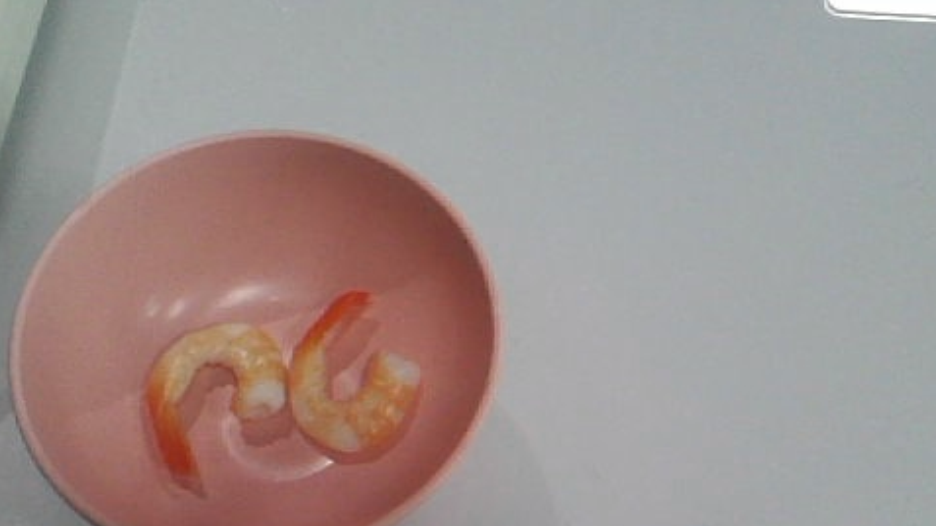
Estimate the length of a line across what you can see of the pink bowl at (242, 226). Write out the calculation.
Physical span: about 13.2 cm
Opposite edges: (12, 349), (497, 349)
Apparent span = 497 - 12 = 485 px
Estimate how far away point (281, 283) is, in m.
0.33
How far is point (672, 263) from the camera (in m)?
0.35
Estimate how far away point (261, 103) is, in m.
0.38
